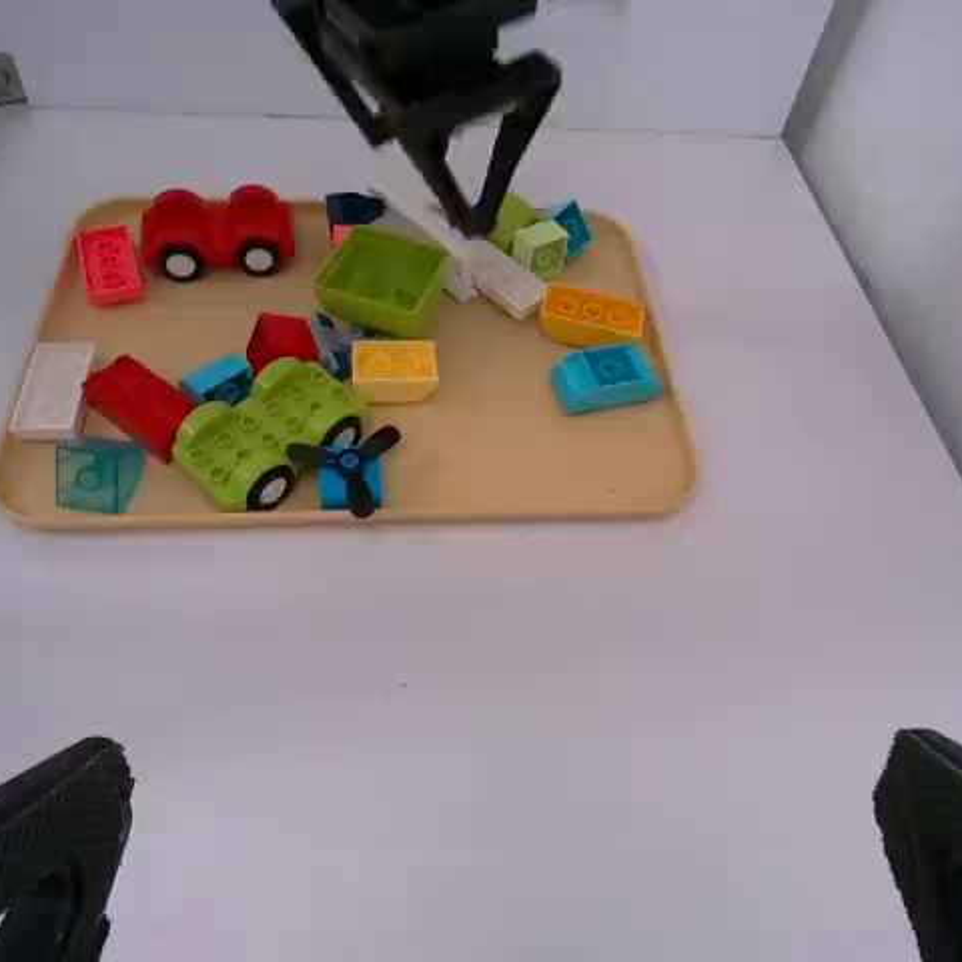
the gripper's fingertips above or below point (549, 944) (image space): above
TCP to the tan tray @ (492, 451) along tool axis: 13.7 in
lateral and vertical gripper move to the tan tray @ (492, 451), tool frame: left: 0.4 in, then down: 4.2 in
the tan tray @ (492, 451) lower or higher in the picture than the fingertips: higher
